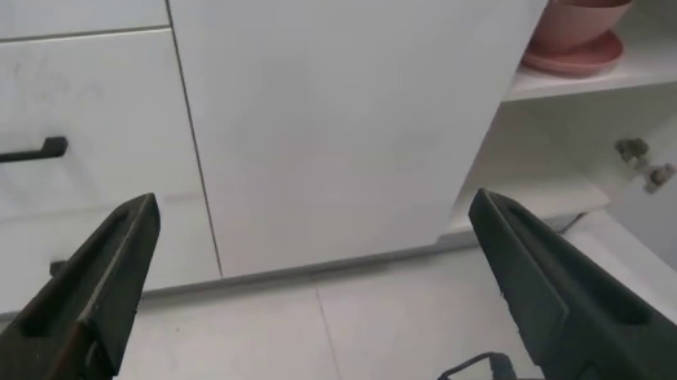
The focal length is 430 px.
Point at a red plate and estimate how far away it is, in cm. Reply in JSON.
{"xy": [593, 57], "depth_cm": 59.4}
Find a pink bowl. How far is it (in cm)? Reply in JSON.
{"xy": [585, 10], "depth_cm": 55.8}
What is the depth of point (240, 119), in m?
0.489
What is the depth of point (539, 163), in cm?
91.5
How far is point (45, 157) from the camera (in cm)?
44.9
